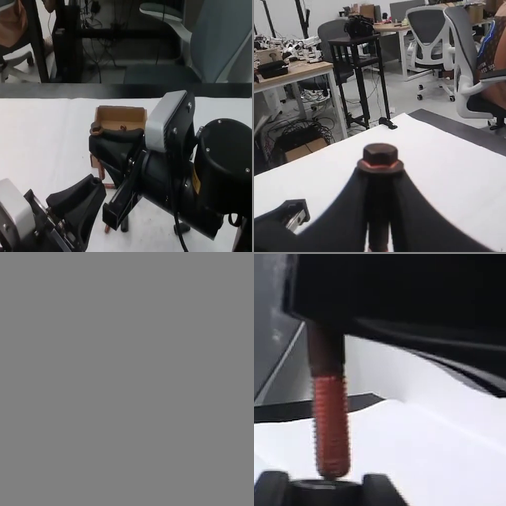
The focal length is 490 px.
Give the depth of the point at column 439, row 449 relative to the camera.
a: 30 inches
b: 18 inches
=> a: 30 inches
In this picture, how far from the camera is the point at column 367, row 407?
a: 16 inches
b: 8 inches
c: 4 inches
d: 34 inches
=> d: 34 inches
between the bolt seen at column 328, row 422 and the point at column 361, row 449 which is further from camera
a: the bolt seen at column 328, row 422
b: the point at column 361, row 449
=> b: the point at column 361, row 449
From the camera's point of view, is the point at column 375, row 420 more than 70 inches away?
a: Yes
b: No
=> b: No
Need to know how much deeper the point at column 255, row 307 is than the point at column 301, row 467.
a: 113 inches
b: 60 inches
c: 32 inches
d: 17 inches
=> d: 17 inches
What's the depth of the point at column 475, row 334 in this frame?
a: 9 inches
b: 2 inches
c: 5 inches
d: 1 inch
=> c: 5 inches
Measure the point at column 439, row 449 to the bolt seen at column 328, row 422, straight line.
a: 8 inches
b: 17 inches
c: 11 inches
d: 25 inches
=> d: 25 inches
